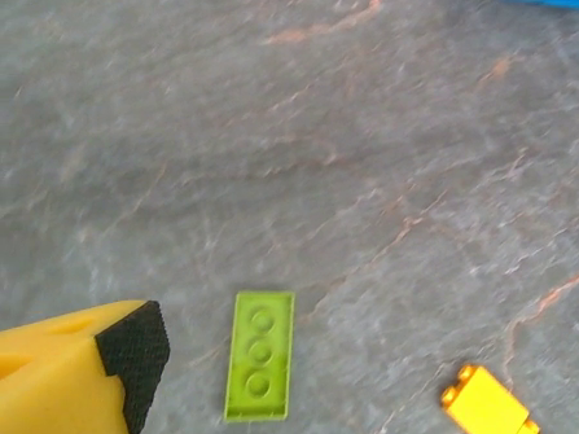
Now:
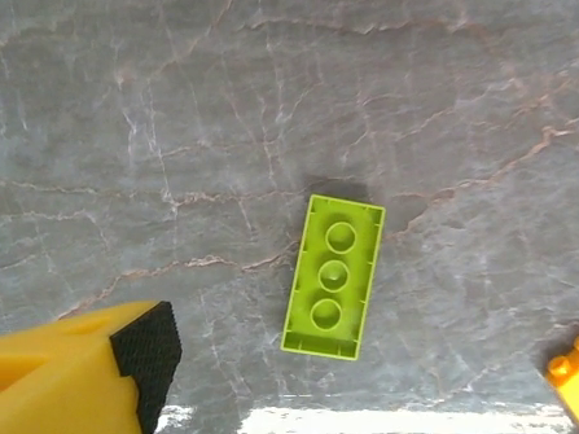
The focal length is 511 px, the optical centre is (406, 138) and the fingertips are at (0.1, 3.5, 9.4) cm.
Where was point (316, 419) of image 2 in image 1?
out of view
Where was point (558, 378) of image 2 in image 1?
[447, 403]
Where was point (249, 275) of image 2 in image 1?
[194, 370]
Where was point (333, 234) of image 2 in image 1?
[256, 321]
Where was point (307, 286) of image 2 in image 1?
[241, 366]
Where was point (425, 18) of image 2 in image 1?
[307, 159]
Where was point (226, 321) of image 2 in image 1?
[177, 414]
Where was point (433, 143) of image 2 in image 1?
[325, 244]
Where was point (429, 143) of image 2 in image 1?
[322, 244]
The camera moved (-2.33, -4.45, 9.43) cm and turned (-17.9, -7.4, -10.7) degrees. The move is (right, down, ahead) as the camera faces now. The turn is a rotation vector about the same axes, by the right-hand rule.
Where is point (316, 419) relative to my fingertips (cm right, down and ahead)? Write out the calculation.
Same point in image 1: out of view, so can't triangulate
Estimated depth ≈ 21.7 cm
Right of the camera = (x - centre x) · depth / focal length = (316 - 406) · 21.7 / 511 = -3.8 cm
Down from the camera = (y - centre y) · depth / focal length = (419 - 138) · 21.7 / 511 = 11.9 cm
From the fingertips = (right, down, depth) - fingertips = (-3.8, 11.9, 21.7) - (0.1, 3.5, 9.4) = (-3.9, 8.4, 12.3) cm
Would closing now pinch that exact spot? no
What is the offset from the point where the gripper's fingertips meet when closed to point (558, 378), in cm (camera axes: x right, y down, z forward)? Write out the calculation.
Same point in image 1: (447, 403)
Lens distortion: small
Corrected for the turn = (447, 403) rotated by (17.9, 7.4, 10.7) degrees = (475, 235)
Shift in y = 235 - 378 = -143 px
Pixels from centre = 235 - 138 = 97 px
Depth = (focal length · move down - pixels from centre · move ahead) / shift = (511 · (-4.45) - 97 · 9.43) / (-143) = (-2273.95 - 914.71) / (-143) = -3188.66 / (-143) = 22.3 cm
Right of the camera = (x - centre x) · depth / focal length = (558 - 406) · 22.3 / 511 = 6.6 cm
Down from the camera = (y - centre y) · depth / focal length = (378 - 138) · 22.3 / 511 = 10.5 cm
From the fingertips = (right, down, depth) - fingertips = (6.6, 10.5, 22.3) - (0.1, 3.5, 9.4) = (6.5, 7.0, 12.9) cm
Would closing now pinch that exact spot? no
